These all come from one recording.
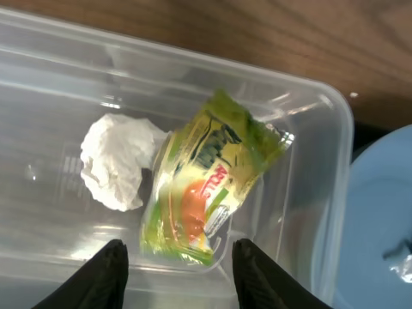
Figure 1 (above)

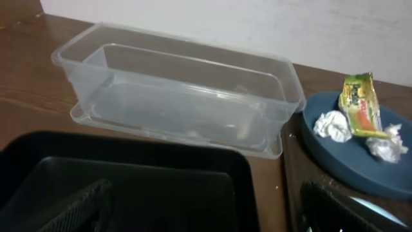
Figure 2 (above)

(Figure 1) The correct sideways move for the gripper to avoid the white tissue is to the right.
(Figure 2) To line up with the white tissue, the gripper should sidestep right.
